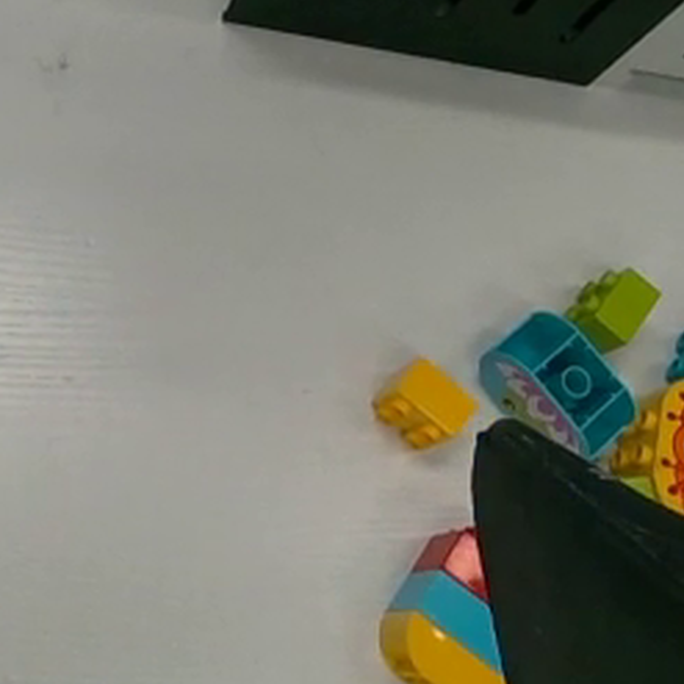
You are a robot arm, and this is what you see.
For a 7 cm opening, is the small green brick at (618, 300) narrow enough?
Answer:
Yes.
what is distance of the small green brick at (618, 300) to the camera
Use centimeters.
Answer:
47.1 cm.
